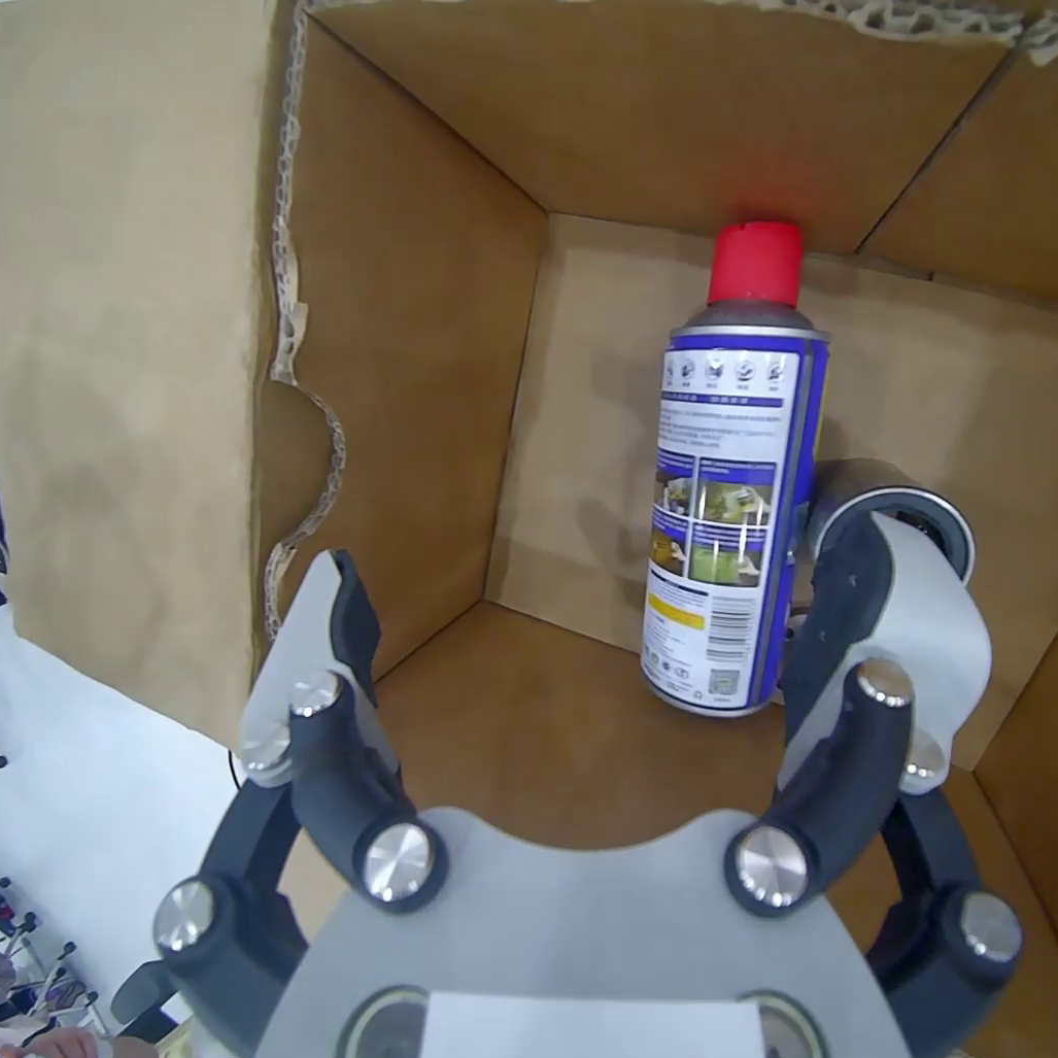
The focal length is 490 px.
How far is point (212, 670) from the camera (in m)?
0.156
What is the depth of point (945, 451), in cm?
21.0
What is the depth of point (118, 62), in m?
0.101
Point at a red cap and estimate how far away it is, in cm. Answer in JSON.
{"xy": [757, 259], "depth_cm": 17.3}
